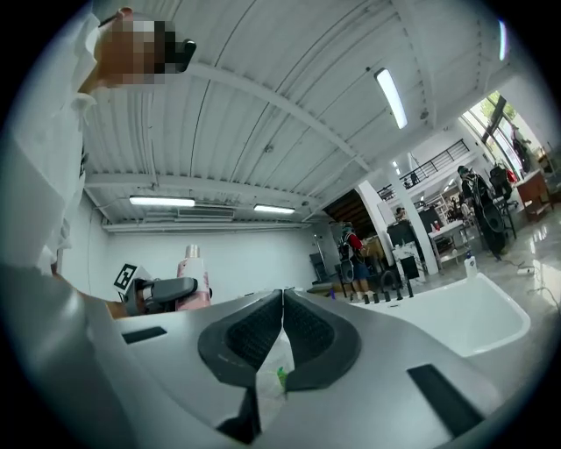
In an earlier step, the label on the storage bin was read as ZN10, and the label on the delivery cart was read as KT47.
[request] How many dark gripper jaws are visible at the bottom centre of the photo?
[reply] Two jaws.
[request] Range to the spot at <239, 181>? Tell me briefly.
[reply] Maybe 8.2 ft.
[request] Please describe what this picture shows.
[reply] The picture shows a fisheye view past a gripper's dark jaws into a large white-walled room, with a pink and white bottle at the left, a white container at the right, and a person partly visible at the upper left.
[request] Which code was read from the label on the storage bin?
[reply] The code read from the storage bin's label was ZN10.
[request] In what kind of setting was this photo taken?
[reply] It was taken indoors, in a spacious workshop-like room with a white beamed ceiling.
